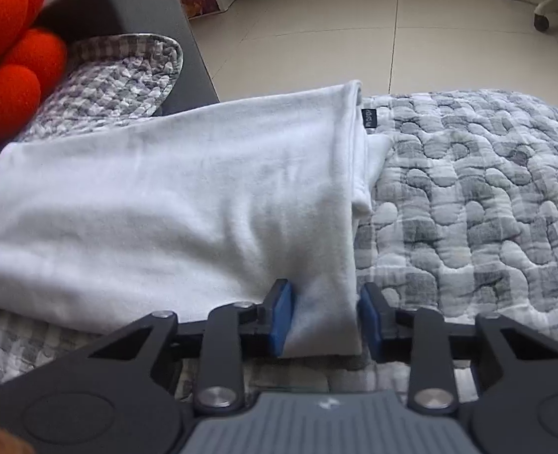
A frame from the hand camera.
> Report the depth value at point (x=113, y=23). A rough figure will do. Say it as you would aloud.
Fifty-one centimetres
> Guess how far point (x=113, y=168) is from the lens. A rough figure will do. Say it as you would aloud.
Twenty-six centimetres
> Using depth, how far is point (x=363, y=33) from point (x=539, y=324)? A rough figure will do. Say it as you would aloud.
One hundred twenty-five centimetres
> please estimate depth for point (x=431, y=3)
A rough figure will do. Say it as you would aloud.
One hundred nineteen centimetres
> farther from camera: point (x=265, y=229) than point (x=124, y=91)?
No
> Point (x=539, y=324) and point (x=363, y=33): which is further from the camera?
Point (x=363, y=33)
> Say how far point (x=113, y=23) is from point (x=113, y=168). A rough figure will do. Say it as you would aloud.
Forty-two centimetres
